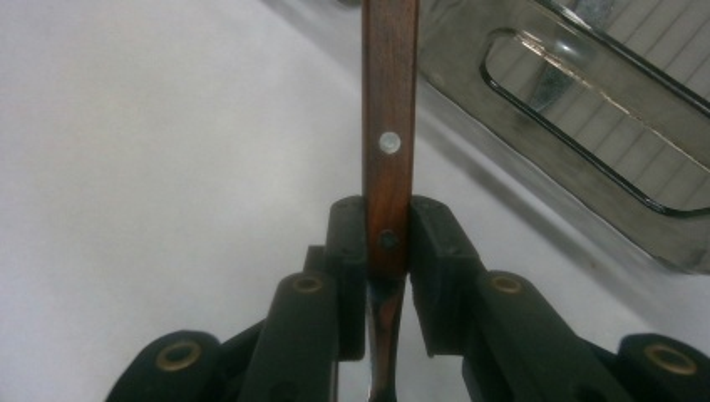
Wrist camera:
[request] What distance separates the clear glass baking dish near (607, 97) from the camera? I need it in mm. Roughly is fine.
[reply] About 102mm
